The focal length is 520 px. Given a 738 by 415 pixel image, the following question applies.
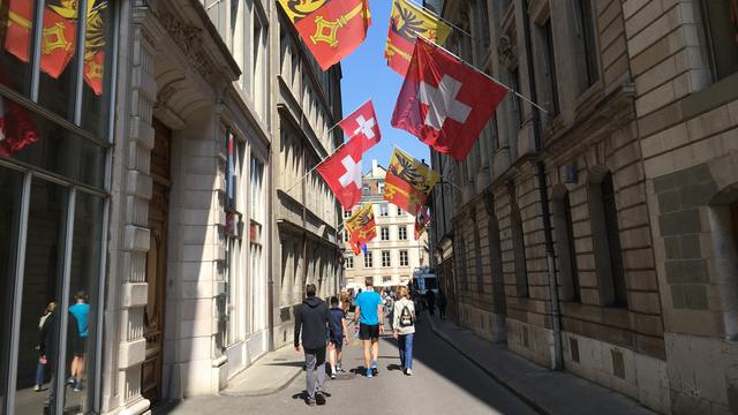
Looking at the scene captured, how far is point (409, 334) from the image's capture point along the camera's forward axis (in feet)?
41.2

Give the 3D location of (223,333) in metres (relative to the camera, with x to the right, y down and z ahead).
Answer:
(-3.17, 2.74, 11.37)

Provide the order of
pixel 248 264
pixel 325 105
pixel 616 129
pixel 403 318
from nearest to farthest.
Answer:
pixel 616 129 → pixel 403 318 → pixel 248 264 → pixel 325 105

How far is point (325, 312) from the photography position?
9773mm

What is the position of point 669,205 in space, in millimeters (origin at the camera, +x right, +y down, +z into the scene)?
(4425, -25, 7711)

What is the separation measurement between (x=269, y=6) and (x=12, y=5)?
51.5 ft

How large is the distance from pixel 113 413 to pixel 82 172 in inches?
116

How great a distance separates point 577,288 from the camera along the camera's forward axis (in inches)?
491

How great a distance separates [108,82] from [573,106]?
900cm

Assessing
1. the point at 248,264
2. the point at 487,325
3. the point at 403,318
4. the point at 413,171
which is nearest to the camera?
the point at 403,318

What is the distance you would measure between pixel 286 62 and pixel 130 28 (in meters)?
15.6

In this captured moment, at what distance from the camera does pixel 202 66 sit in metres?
10.1

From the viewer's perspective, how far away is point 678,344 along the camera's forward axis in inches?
294

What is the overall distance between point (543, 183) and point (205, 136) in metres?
8.29

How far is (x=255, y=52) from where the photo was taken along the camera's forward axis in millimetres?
17031

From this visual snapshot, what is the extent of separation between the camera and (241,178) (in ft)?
47.4

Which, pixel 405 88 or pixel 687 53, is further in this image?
pixel 405 88

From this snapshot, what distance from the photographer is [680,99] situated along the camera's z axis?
24.1 feet

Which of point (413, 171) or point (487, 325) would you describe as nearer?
point (487, 325)

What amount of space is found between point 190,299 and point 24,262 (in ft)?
18.2

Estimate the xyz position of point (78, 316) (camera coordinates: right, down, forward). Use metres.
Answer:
(-3.32, 1.25, 5.98)

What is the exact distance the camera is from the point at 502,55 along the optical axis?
1700 centimetres

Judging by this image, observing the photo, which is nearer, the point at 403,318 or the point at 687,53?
the point at 687,53
